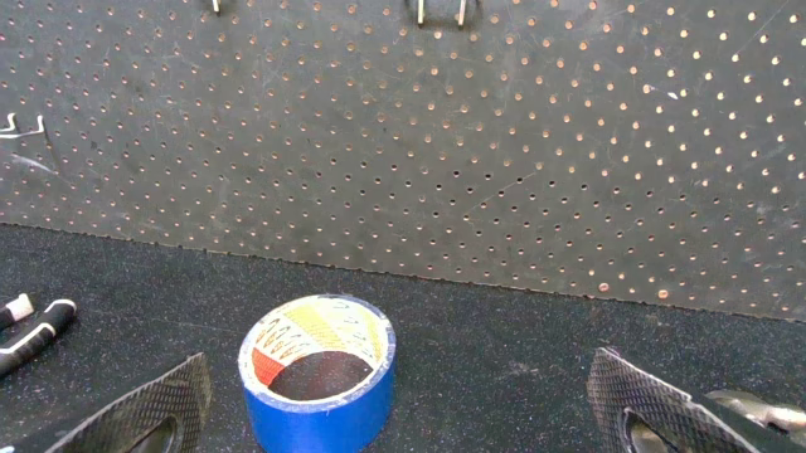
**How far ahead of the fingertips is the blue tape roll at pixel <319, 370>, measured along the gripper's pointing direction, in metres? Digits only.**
0.133

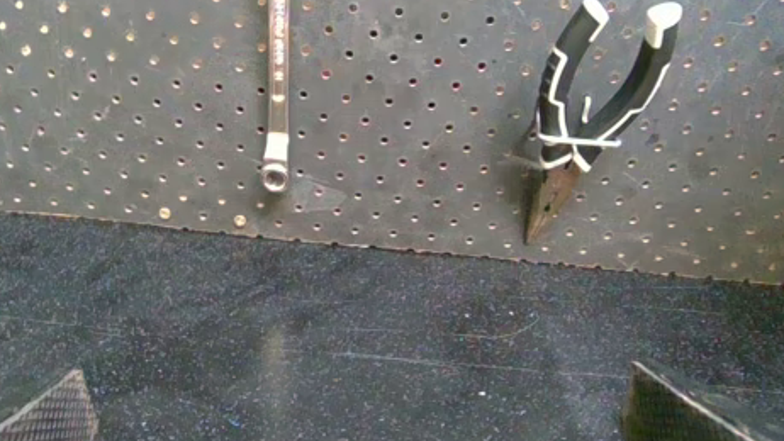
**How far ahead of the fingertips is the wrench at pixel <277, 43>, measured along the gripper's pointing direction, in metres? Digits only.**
0.249

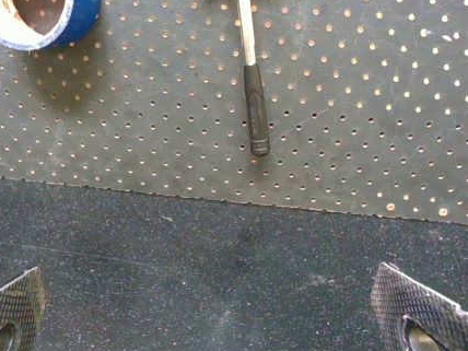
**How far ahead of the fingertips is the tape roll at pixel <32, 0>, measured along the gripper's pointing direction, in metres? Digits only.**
0.273

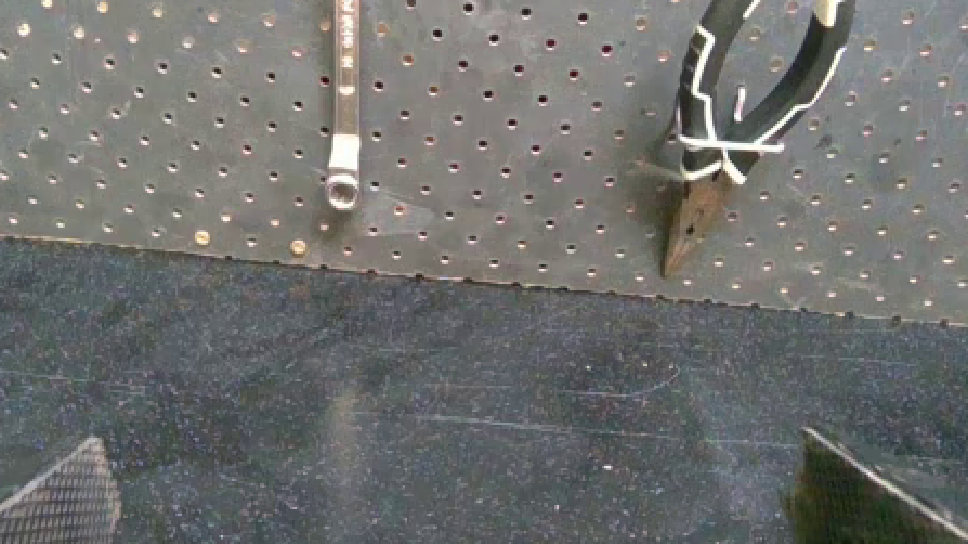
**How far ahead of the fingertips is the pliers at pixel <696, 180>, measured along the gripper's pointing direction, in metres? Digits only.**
0.230

